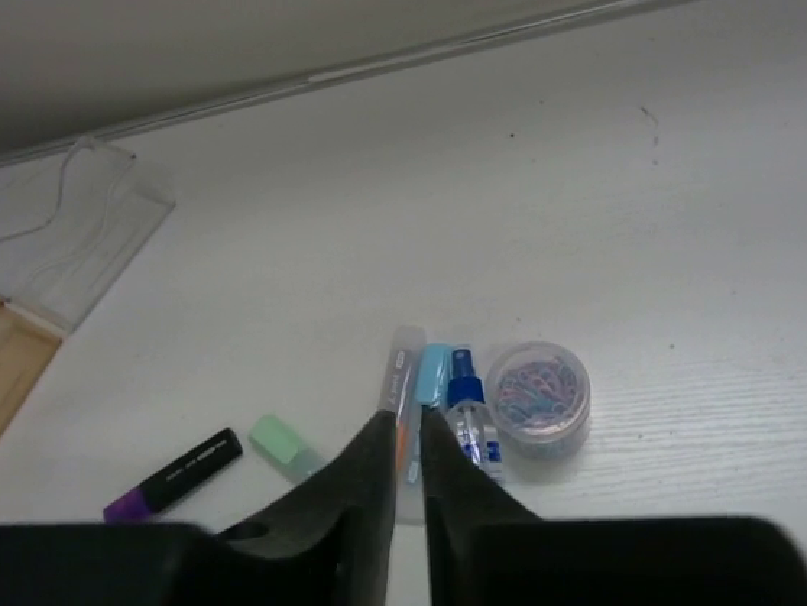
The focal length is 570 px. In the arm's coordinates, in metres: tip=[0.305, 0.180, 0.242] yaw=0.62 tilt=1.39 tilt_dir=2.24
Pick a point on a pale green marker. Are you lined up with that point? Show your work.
Pale green marker: at (276, 443)
Going straight down, the gripper lands at: (518, 554)
Offset right in the picture: about -0.156 m
Offset up in the picture: about 0.076 m
Picture right, in the arm's axes = (cos(yaw), sin(yaw)) = (cos(0.62), sin(0.62)) = (0.814, 0.581)
Picture up, in the arm's axes = (-sin(yaw), cos(yaw)) = (-0.581, 0.814)
Move = offset right * picture right + offset up * picture up = -0.156 * (0.814, 0.581) + 0.076 * (-0.581, 0.814) = (-0.171, -0.029) m
New position = tip + move = (0.305, 0.180) + (-0.171, -0.029) = (0.134, 0.151) m
Distance to move = sqrt((-0.171)^2 + (-0.029)^2) = 0.173 m
Lined up (within 0.02 m)? 0.173 >= 0.02, so no
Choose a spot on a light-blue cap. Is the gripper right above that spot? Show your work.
Light-blue cap: at (434, 357)
Going straight down, the gripper lands at: (518, 554)
Offset right in the picture: about -0.045 m
Offset up in the picture: about 0.125 m
Picture right, in the arm's axes = (cos(yaw), sin(yaw)) = (cos(0.62), sin(0.62)) = (0.814, 0.581)
Picture up, in the arm's axes = (-sin(yaw), cos(yaw)) = (-0.581, 0.814)
Move = offset right * picture right + offset up * picture up = -0.045 * (0.814, 0.581) + 0.125 * (-0.581, 0.814) = (-0.109, 0.076) m
New position = tip + move = (0.305, 0.180) + (-0.109, 0.076) = (0.196, 0.256) m
Distance to move = sqrt((-0.109)^2 + 0.076^2) = 0.133 m
Lined up (within 0.02 m)? 0.133 >= 0.02, so no
